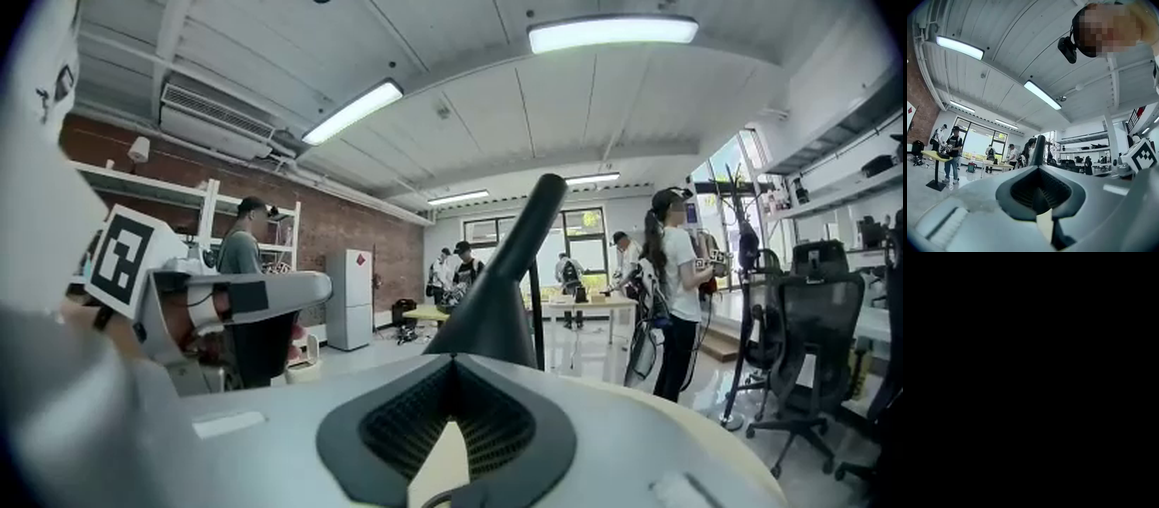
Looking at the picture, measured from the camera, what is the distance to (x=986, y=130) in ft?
11.93

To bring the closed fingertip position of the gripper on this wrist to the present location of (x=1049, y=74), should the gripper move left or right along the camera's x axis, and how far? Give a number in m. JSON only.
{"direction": "right", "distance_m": 0.292}

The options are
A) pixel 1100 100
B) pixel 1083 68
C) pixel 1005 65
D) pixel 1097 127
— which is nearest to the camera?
pixel 1083 68

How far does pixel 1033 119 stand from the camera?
9.674 ft

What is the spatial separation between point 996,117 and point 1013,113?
3.349 ft

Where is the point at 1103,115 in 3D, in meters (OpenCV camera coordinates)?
(2.168, -0.324, 1.776)

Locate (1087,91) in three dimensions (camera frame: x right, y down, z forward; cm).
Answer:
(124.4, -80.6, 139.1)

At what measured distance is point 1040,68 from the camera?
1.17 meters

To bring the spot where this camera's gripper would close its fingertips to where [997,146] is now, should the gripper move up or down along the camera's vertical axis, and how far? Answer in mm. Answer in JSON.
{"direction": "down", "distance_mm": 1075}

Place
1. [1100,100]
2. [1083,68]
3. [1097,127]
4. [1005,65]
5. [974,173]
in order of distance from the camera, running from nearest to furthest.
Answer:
1. [1083,68]
2. [1005,65]
3. [1100,100]
4. [974,173]
5. [1097,127]

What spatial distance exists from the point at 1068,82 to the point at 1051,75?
38.1 cm

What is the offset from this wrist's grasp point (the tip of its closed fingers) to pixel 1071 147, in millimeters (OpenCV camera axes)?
(3262, 1720, 5635)

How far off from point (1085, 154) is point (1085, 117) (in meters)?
4.11

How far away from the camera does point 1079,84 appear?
1.11 m

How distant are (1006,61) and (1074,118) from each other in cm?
262.4

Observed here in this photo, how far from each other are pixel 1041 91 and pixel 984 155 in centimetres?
393.2

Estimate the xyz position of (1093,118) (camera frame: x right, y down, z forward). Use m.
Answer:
(1.899, -0.247, 1.933)

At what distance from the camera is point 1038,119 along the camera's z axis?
2.90m

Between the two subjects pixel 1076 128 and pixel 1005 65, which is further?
pixel 1076 128

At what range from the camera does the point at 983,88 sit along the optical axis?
169.0 cm

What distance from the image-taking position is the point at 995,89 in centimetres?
171.3

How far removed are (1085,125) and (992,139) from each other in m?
6.83

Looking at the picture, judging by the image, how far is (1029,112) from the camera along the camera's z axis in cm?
251.3

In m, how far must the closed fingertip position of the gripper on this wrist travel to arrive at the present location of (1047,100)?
1.56

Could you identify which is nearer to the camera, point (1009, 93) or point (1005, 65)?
point (1005, 65)

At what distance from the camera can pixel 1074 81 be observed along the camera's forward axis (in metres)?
1.28

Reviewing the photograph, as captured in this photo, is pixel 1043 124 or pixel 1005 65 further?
pixel 1043 124
